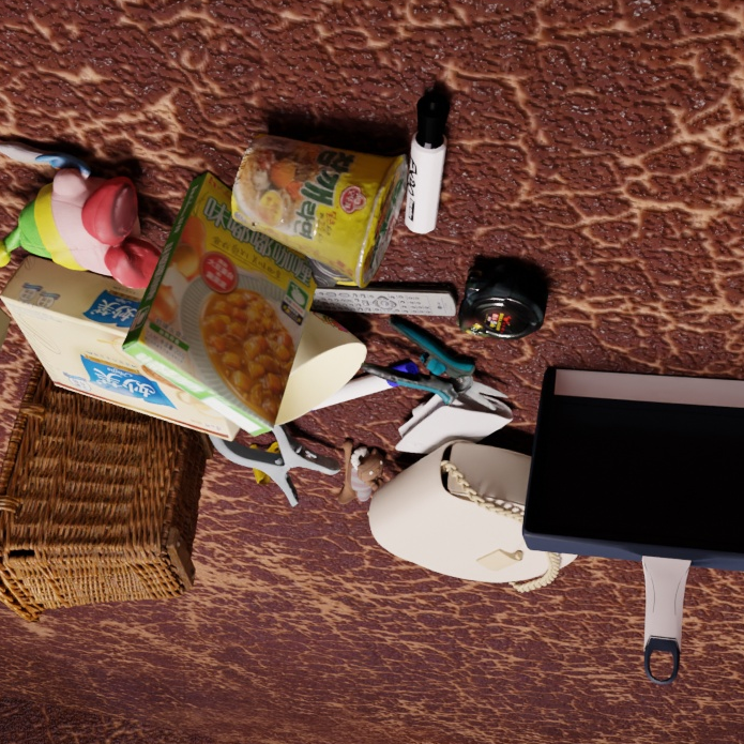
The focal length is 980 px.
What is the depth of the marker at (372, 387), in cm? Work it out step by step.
Opposite edges: (312, 408), (419, 368)
Real size across the view ≈ 11.4 cm
Apparent size = √((419 - 312)² + (408 - 368)²) = 114 px
Depth = focal length · real size / apparent size = 980 · 11.4 / 114 = 98.0 cm
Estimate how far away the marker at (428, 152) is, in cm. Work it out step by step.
Opposite edges: (435, 87), (418, 234)
Real size across the view ≈ 10.6 cm
Apparent size = √((435 - 418)² + (234 - 87)²) = 148 px
Depth = focal length · real size / apparent size = 980 · 10.6 / 148 = 70.2 cm
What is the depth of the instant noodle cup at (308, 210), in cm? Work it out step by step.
Opposite edges: (232, 189), (398, 214)
Real size across the view ≈ 12.3 cm
Apparent size = √((398 - 232)² + (214 - 189)²) = 168 px
Depth = focal length · real size / apparent size = 980 · 12.3 / 168 = 71.8 cm
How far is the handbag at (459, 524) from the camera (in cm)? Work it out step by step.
Opposite edges: (368, 512), (575, 557)
Real size across the view ≈ 23.2 cm
Apparent size = √((575 - 368)² + (557 - 512)²) = 212 px
Depth = focal length · real size / apparent size = 980 · 23.2 / 212 = 107.2 cm
